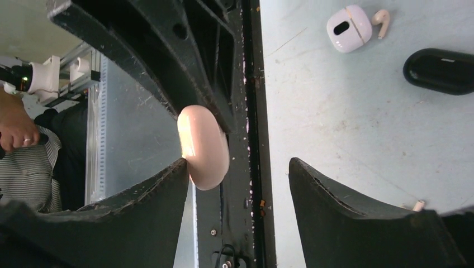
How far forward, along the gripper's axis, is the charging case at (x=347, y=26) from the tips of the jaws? Looking down the gripper's axis, the fingertips are behind the charging case at (x=347, y=26) by 19.7 cm.
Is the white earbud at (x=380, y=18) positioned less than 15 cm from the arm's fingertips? no
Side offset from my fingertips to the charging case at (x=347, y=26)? To be in line with the charging case at (x=347, y=26), the fingertips should slide 13.0 cm to the right.
